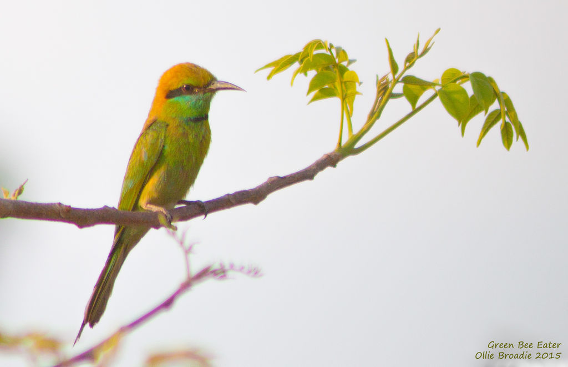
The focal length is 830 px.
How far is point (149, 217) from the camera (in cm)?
35.5
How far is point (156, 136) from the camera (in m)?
0.50
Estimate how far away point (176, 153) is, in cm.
50.0
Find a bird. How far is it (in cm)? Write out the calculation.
Location: (160, 165)
Endpoints: (73, 344), (203, 69)
Span in pixels = √((203 - 73)² + (344 - 69)²) = 304 px
Real span ≈ 18.5 cm
Distance from the camera = focal length × real span / span in pixels = 830 × 18.5 / 304 = 50.5 cm
